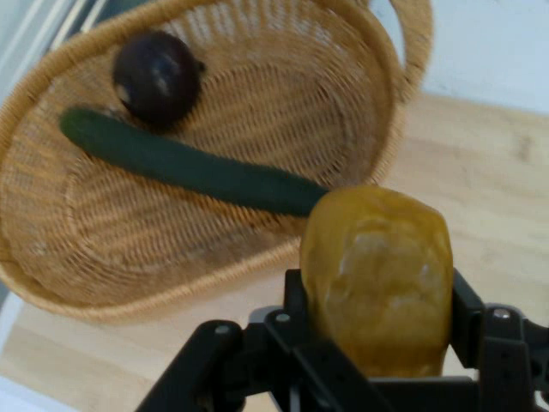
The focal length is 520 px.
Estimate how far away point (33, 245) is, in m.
0.453
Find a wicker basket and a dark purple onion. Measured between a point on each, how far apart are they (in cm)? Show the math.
Wicker basket: pixel (171, 295), depth ≈ 37.0 cm
Dark purple onion: pixel (157, 78), depth ≈ 42.7 cm
Offset across the image ≈ 17.0 cm
Depth offset = 42.7 - 37.0 = 5.7 cm
Total distance = √(offset across the image² + depth offset²) = √(17.0² + 5.7²) = 17.9 cm
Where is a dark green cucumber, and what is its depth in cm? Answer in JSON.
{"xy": [190, 167], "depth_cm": 41.3}
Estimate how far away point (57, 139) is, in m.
0.493
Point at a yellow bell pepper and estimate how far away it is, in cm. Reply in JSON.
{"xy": [377, 279], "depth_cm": 14.9}
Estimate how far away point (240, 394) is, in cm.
12.9
